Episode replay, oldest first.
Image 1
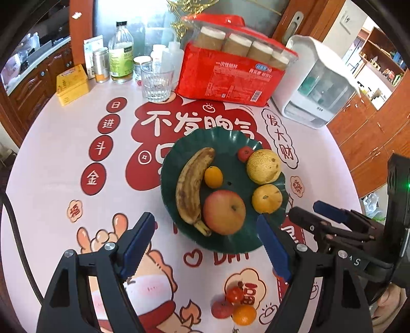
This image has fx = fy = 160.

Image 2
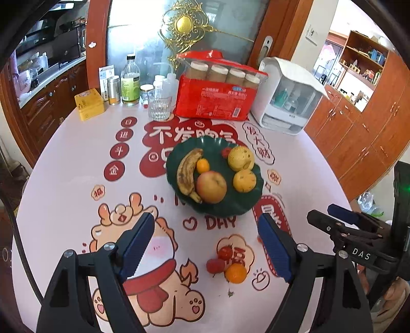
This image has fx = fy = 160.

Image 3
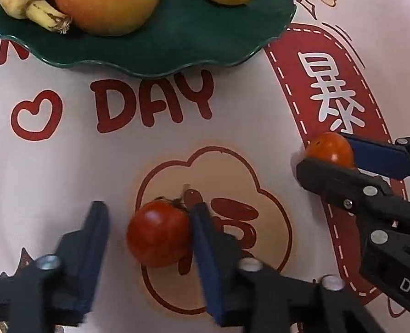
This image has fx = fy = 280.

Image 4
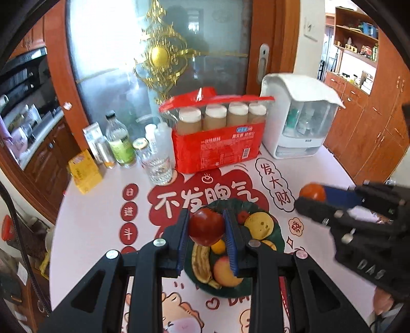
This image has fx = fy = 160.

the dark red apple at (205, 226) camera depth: 10.5 cm
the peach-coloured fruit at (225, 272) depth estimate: 24.5 cm
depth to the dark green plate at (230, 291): 24.7 cm
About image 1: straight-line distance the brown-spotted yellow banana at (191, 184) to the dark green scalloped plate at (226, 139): 13.5 cm
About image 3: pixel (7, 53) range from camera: 13.0 cm
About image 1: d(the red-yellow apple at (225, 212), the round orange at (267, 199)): 8.4 cm
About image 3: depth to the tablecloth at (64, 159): 12.5 cm
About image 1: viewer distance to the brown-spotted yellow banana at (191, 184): 22.8 cm
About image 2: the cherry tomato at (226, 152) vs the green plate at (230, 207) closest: the green plate
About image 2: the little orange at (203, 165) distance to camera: 35.3 cm
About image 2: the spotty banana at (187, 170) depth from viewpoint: 33.0 cm
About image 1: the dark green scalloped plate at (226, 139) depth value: 31.3 cm
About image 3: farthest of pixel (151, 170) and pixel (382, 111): pixel (382, 111)
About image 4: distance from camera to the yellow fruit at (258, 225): 29.6 cm
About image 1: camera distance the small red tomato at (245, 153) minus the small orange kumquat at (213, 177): 4.7 cm
